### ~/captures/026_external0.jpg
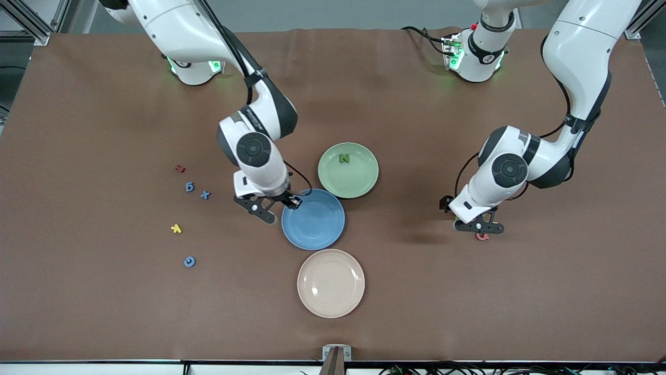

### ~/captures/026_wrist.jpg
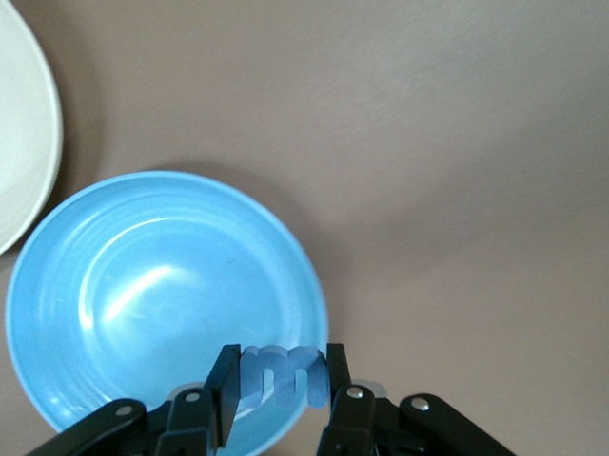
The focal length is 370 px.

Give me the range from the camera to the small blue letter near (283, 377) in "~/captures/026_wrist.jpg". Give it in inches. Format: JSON {"estimate_in": 6}
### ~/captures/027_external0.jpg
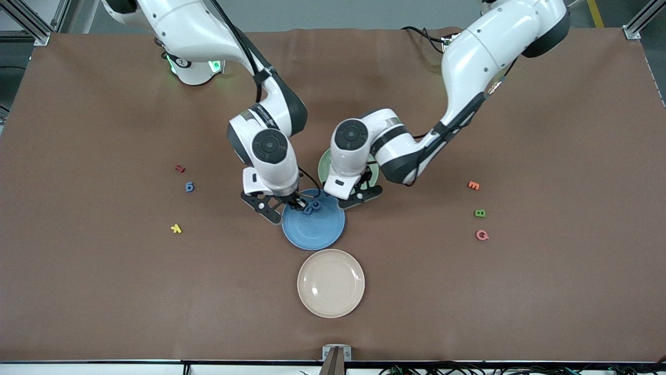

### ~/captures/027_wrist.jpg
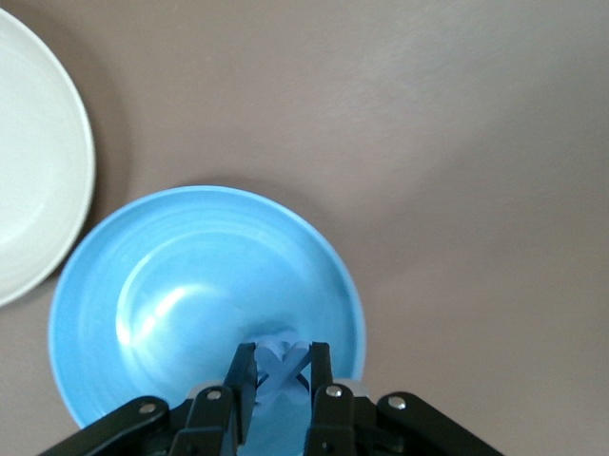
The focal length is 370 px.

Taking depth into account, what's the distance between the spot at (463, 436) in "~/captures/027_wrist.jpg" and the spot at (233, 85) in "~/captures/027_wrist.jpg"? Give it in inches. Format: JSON {"estimate_in": 9}
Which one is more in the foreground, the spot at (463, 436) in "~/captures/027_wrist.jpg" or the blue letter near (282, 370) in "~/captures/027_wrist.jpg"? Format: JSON {"estimate": "spot at (463, 436) in \"~/captures/027_wrist.jpg\""}
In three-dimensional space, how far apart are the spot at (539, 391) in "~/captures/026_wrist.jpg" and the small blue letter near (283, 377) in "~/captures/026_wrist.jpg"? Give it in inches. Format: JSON {"estimate_in": 8}
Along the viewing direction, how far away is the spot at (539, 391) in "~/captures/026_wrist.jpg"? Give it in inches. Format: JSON {"estimate_in": 10}
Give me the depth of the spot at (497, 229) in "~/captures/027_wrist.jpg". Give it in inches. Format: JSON {"estimate_in": 10}
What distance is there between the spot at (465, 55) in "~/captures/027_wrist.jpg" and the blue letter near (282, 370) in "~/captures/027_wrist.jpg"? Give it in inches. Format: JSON {"estimate_in": 9}
